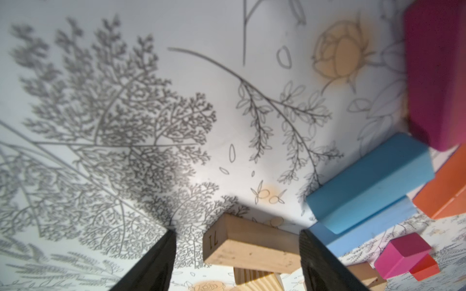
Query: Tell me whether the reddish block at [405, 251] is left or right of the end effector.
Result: right
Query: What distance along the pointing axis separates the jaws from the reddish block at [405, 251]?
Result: approx. 3.2 cm
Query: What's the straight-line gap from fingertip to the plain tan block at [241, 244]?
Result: approx. 1.0 cm
